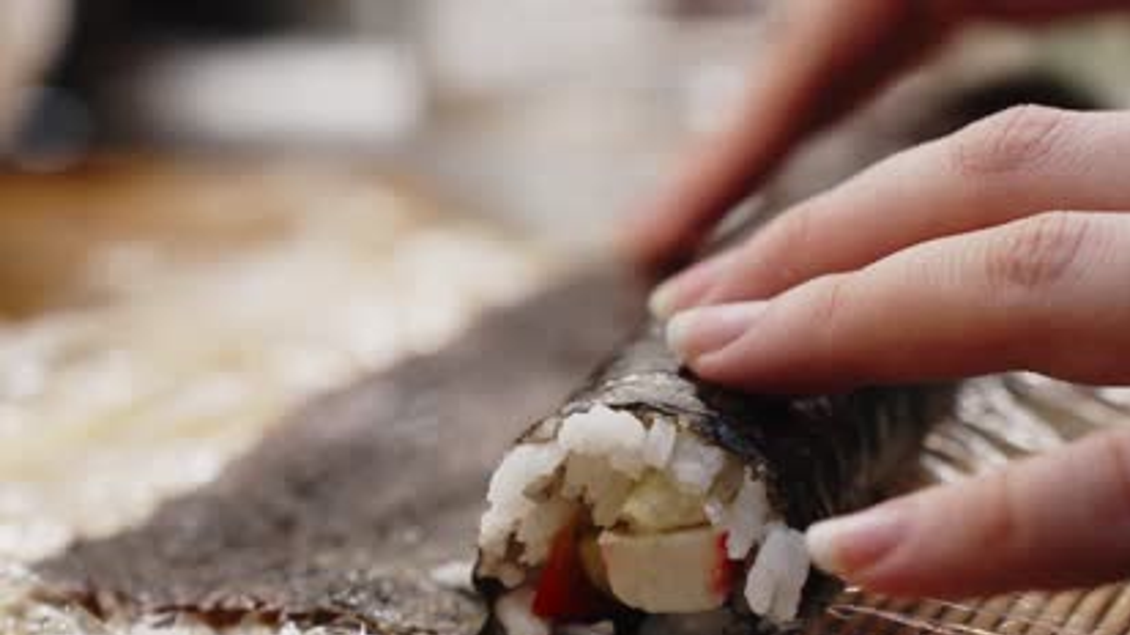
Could you estimate how far the sushi roll @ column 679, row 504 is from the camera?
Close to 299 millimetres.
